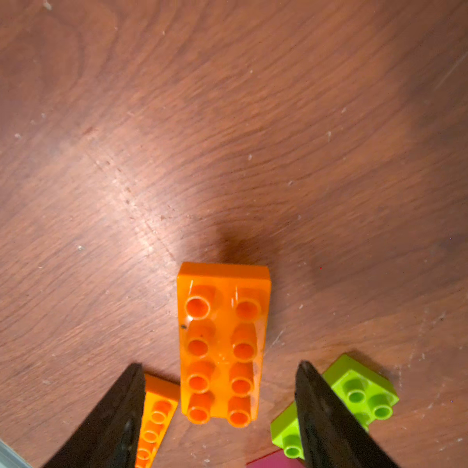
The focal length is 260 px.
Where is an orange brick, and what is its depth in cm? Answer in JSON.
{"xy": [222, 324], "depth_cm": 9.3}
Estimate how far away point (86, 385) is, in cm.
15.4
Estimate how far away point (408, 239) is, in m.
0.110
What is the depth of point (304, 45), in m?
0.090
